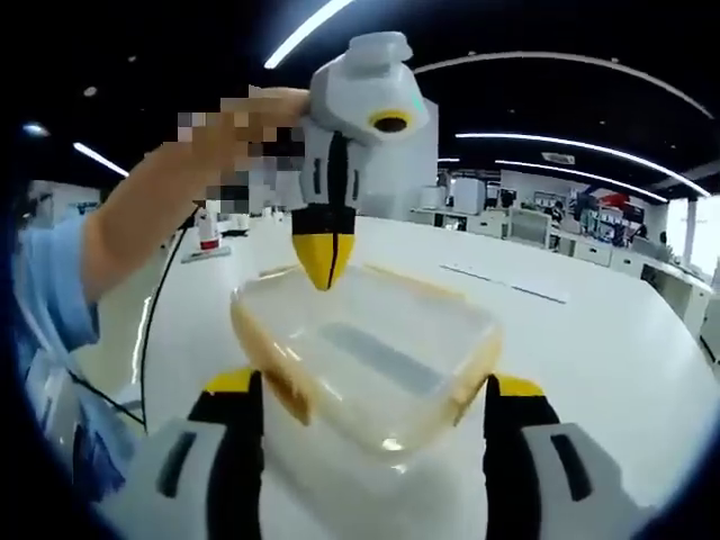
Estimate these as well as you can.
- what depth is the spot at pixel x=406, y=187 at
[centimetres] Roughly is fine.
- 299 cm.
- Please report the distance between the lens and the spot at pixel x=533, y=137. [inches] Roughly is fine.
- 124 in.
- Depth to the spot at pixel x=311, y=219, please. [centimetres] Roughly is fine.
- 16 cm.
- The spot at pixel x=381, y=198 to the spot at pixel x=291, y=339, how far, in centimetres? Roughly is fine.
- 300 cm.
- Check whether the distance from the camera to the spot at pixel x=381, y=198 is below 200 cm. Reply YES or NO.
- NO.
